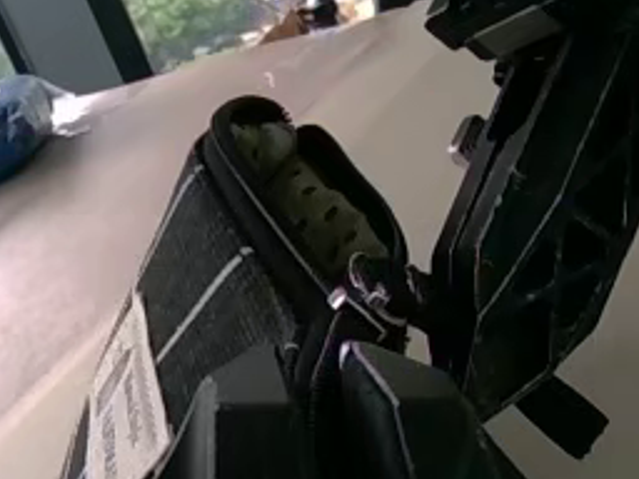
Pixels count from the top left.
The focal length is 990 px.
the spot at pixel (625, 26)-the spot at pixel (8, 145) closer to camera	spot at pixel (625, 26)
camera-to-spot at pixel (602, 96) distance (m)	0.155
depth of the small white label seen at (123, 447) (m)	0.142
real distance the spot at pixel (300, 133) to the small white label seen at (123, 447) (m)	0.063
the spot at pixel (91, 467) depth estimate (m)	0.148
